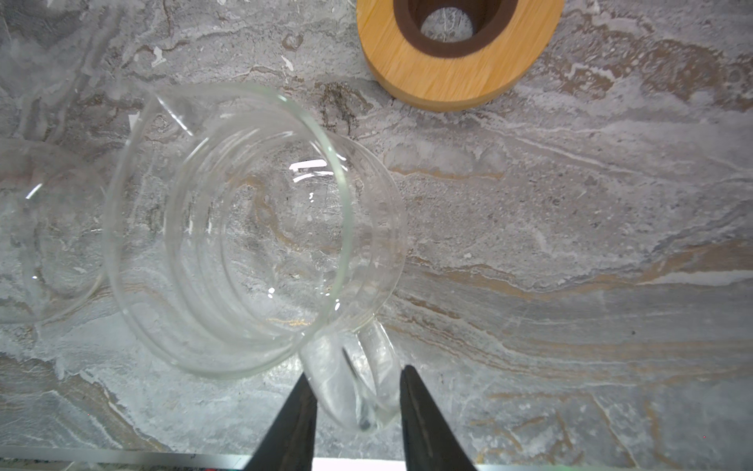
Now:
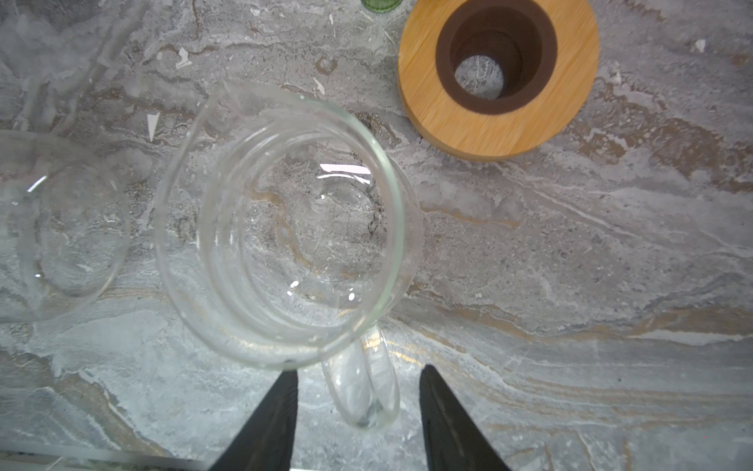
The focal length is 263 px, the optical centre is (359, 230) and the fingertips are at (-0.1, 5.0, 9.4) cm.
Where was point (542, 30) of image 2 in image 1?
out of view
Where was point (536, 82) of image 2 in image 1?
[500, 16]
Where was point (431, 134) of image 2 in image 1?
[396, 88]
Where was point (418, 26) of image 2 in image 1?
out of view
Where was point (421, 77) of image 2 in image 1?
[381, 31]
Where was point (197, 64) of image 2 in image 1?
[171, 60]
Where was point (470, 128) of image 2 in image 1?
[435, 75]
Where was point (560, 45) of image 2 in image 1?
out of view
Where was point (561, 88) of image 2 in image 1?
[528, 18]
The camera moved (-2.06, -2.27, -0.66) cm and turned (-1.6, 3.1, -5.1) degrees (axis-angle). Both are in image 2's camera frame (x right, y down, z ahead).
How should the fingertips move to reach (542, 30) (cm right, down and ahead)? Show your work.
Same point in image 1: out of view, so can't triangulate
Depth ≈ 13.5 cm
Right of the camera ≈ 9.5 cm
Down from the camera ≈ -9.7 cm
From the fingertips = (right, down, depth) − fingertips = (9.5, -9.7, 13.5) − (-0.1, 5.0, 9.4) = (9.6, -14.7, 4.1) cm
Between the fingers? no
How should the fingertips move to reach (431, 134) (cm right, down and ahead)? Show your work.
Same point in image 1: (396, 88)
Lens distortion: small
Without the rotation = (396, 88) rotated by (1.6, -3.1, 5.1) degrees = (395, 83)
Parallax in y = 83 − 134 = -51 px
Pixels from centre = 83 − 230 = -147 px
Depth = (focal length × move down − pixels from centre × move ahead) / parallax = (263 × (-2.27) − (-147) × (-0.66)) / (-51) = (-597.01 − 97.02) / (-51) = -694.03 / (-51) = 13.6 cm
Right of the camera ≈ 3.7 cm
Down from the camera ≈ -4.7 cm
From the fingertips = (right, down, depth) − fingertips = (3.7, -4.7, 13.6) − (-0.1, 5.0, 9.4) = (3.8, -9.7, 4.2) cm
Between the fingers? no
